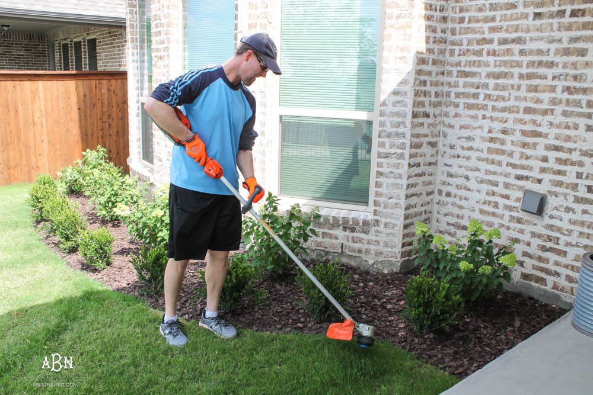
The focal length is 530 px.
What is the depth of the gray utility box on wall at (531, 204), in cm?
444.5
